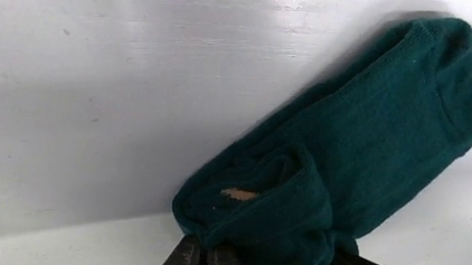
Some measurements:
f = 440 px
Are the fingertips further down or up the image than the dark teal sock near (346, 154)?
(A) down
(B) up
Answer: A
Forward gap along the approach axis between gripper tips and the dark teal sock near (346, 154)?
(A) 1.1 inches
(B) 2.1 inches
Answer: A
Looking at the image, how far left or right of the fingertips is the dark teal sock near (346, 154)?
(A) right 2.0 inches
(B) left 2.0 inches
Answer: A
